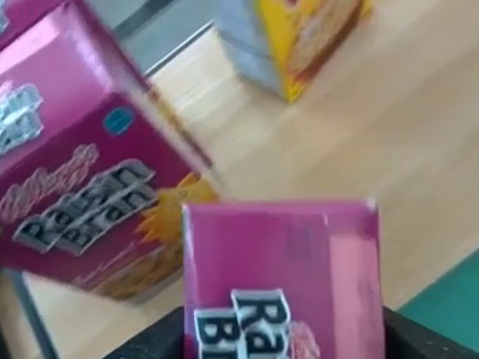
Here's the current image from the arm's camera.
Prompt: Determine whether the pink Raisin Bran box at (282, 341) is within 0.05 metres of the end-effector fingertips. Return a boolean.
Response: true

